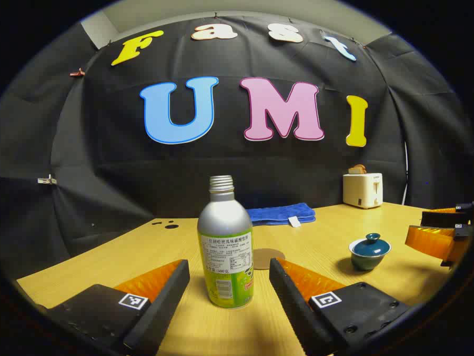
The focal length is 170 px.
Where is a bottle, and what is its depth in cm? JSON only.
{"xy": [227, 254], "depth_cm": 16.7}
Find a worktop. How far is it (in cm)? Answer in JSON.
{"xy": [112, 266], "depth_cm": 28.1}
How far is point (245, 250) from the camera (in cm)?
17.4
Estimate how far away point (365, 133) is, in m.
0.591
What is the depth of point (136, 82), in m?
0.541
